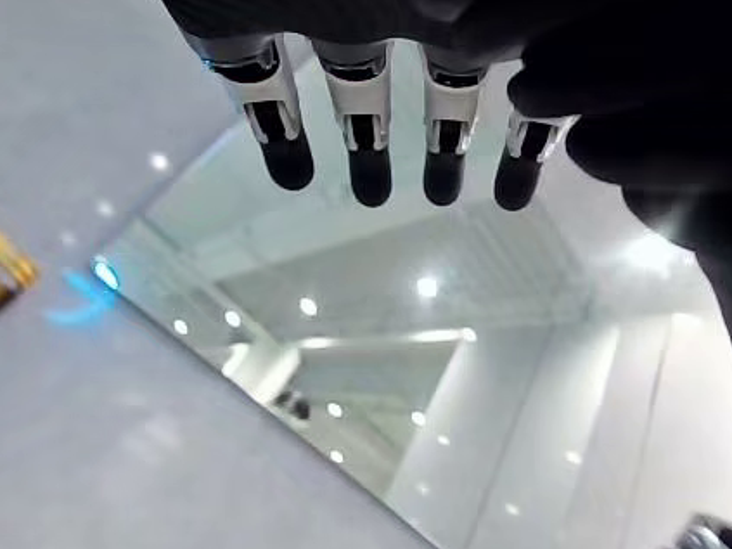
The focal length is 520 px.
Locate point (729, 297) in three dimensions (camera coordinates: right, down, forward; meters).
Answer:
(0.064, 0.004, 0.084)

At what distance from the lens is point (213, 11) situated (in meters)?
0.090

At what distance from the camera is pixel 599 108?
0.063 metres

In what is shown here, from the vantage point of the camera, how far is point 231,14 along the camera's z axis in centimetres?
9.0

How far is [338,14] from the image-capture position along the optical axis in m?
0.083

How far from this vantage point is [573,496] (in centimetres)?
90.3

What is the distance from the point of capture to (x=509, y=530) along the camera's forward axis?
85.9 cm

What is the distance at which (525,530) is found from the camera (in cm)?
87.7

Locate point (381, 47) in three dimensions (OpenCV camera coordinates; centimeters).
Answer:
(0.4, -5.6, 13.1)

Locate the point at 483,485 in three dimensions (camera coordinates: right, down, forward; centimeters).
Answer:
(19.7, 35.3, 85.1)

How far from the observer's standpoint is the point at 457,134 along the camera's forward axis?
16.7cm

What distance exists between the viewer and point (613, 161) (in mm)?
66
